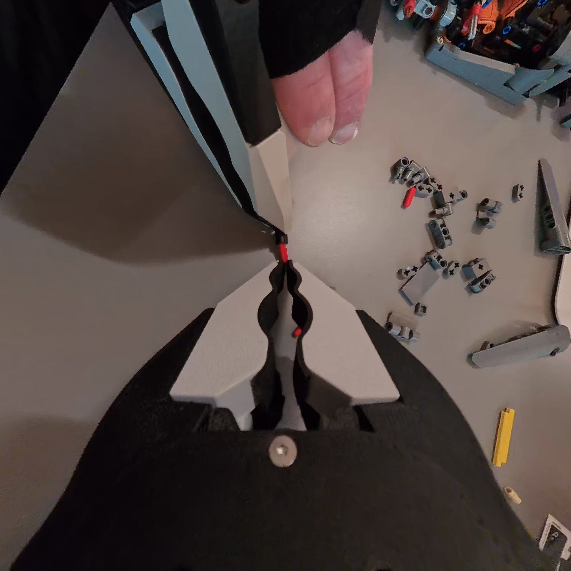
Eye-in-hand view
How far would I have to move to get from the red pin at (282, 252) to the long grey panel at (519, 345) in a straight line? Round it. -> roughly 20 cm
What is the distance between the camera and the grey table at (340, 201)? Round it. -> roughly 17 cm
Compared to the red pin at (282, 252), how much farther from the lens is the yellow beam at (502, 437)? Round it. -> roughly 3 cm
Could you estimate how far the long grey panel at (519, 345) is from the camera? Round it. -> roughly 19 cm
Now find how far the yellow beam at (502, 437) is from the grey table at (340, 201). Round it. -> roughly 22 cm
